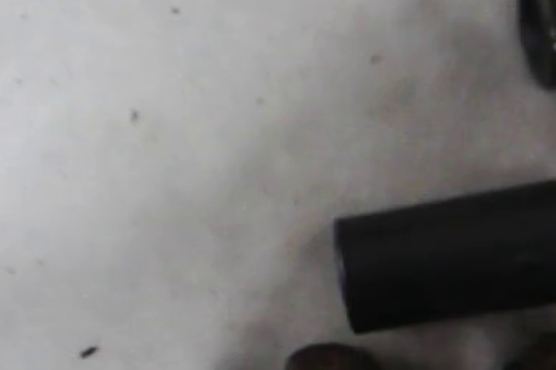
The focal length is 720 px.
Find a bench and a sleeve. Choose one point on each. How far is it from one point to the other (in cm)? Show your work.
Bench: pixel (57, 122), depth ~ 11.1 cm
Sleeve: pixel (462, 256), depth ~ 9.5 cm
Offset across the image ~ 6.2 cm
Depth offset = 11.1 - 9.5 = 1.6 cm
Distance = sqrt(offset across the image**2 + depth offset**2) = sqrt(6.2**2 + 1.6**2) = 6.4 cm
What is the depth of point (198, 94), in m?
0.108
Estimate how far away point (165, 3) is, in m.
0.106
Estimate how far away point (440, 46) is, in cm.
10.4
